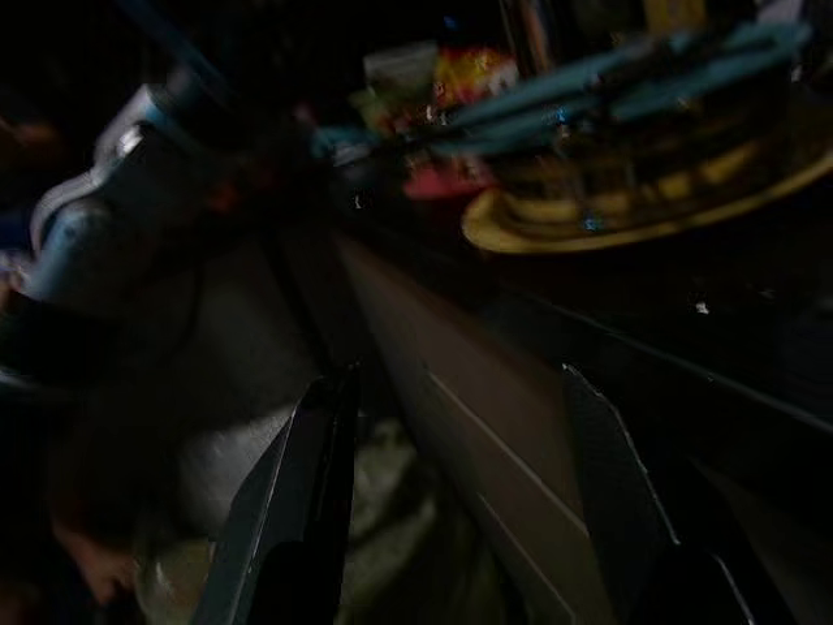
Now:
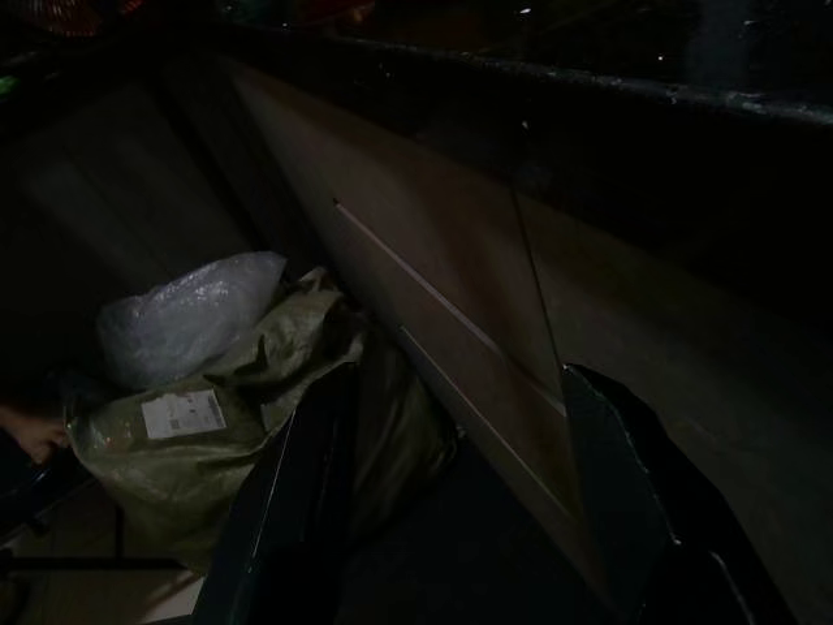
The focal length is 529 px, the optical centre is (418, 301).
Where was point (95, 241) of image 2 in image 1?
[190, 377]
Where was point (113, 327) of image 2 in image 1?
[194, 463]
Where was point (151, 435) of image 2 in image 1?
hidden
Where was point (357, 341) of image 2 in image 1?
[429, 504]
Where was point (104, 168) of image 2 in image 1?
[213, 313]
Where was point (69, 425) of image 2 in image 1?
[137, 563]
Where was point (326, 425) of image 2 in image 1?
on the gripper
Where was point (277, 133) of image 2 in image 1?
[375, 298]
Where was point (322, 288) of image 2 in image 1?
[397, 444]
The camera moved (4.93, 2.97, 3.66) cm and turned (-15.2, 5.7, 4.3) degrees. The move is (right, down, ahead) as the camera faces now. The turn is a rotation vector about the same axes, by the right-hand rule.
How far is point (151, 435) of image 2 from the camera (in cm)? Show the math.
Match in image 1: hidden, so can't triangulate
Estimated depth ≈ 81.1 cm
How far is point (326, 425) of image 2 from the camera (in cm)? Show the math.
Match in image 1: it moves with the camera, so can't triangulate
Estimated depth ≈ 8.8 cm
